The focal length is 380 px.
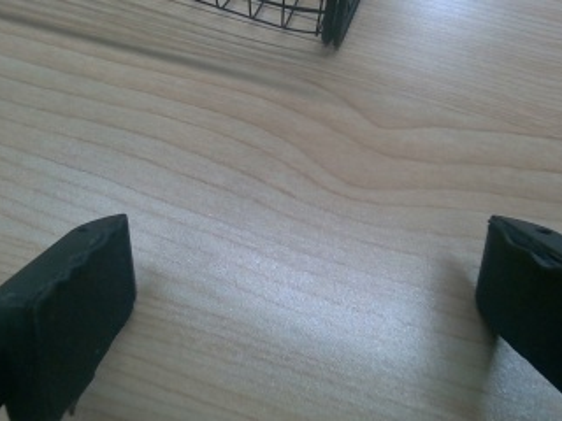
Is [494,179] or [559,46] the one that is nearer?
[494,179]

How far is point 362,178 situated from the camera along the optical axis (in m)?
0.115

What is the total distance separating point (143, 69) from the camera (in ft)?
0.439

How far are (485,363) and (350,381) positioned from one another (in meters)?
0.033

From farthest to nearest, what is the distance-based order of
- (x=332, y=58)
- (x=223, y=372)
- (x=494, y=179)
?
(x=332, y=58)
(x=494, y=179)
(x=223, y=372)

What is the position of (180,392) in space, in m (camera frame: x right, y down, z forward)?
(-0.023, 0.042, 0.087)

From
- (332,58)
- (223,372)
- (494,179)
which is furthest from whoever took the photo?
(332,58)

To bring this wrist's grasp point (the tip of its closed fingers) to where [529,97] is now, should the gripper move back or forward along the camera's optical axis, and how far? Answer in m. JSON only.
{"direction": "forward", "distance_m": 0.019}

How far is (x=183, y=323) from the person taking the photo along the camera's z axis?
0.310 feet

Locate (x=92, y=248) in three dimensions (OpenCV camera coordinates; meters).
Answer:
(-0.035, 0.007, 0.070)

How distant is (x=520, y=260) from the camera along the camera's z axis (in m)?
0.073

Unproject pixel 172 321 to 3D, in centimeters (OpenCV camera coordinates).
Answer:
(-2.7, 2.8, 9.4)

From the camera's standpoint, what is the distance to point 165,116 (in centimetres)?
12.4

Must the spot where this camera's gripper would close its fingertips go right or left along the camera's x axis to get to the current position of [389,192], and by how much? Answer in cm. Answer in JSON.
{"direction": "right", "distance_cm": 2.6}

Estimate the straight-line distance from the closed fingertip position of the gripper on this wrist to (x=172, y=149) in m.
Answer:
0.047

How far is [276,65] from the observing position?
136 mm

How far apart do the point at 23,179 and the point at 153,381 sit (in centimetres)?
7.3

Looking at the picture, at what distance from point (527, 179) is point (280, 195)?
0.246 ft

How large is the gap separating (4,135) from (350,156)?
4.35 inches

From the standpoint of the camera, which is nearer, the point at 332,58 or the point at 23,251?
the point at 23,251

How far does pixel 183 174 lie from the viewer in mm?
114

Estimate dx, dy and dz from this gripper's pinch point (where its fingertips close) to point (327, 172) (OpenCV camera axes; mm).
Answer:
(8, -18, 3)

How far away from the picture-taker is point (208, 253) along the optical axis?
0.338 ft

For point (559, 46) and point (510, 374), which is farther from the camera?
point (559, 46)

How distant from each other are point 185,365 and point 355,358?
0.041 metres

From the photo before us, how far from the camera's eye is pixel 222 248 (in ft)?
0.341

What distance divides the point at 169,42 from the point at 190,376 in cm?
11.5
